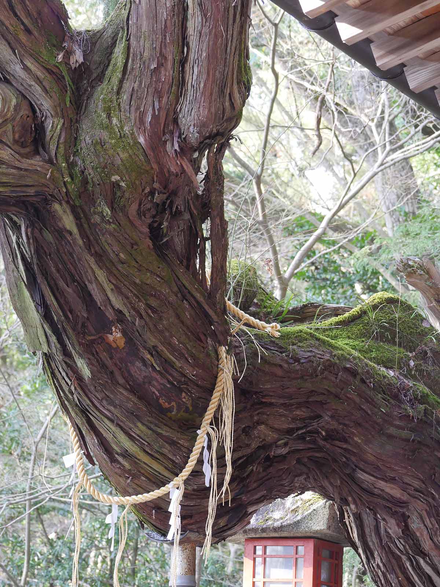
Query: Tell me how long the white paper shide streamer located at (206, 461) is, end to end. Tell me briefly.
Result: I make the white paper shide streamer located at (206, 461) about 0.21 meters.
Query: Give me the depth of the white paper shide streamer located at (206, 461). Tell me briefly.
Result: Close to 3.15 meters.
